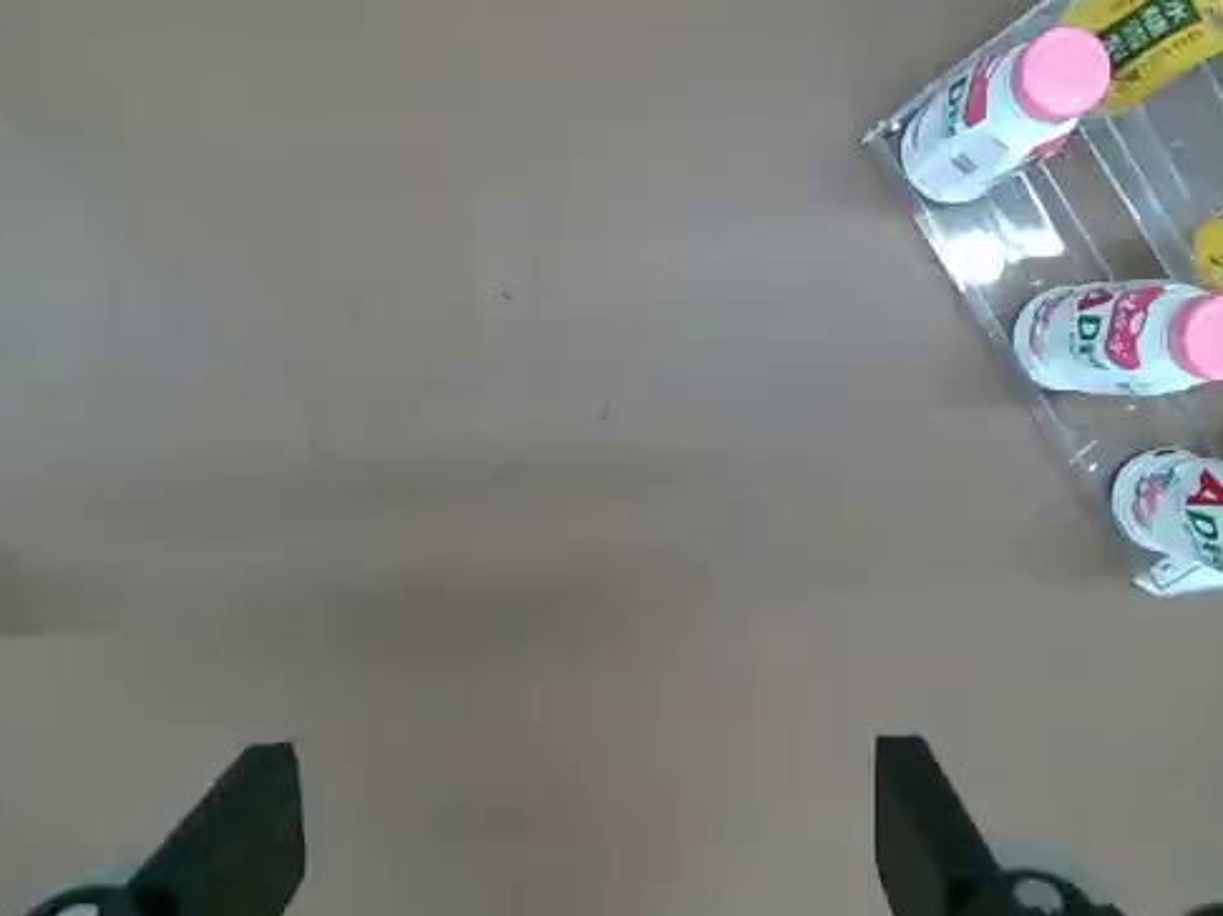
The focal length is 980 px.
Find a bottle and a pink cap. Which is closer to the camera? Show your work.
Bottle: at (1219, 514), depth: about 50.4 cm
Pink cap: at (1063, 71), depth: about 42.0 cm
Comparison: 42.0 < 50.4
Closer to the camera: pink cap
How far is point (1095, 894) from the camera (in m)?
0.651
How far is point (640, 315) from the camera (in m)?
0.633
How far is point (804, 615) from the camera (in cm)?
64.4
